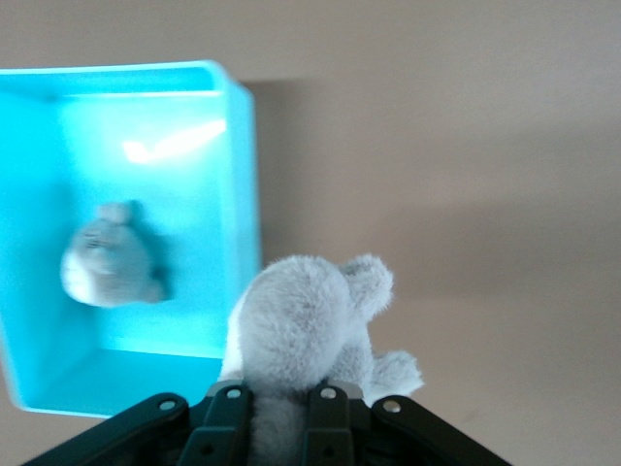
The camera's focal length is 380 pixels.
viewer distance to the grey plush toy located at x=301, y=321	12.9cm
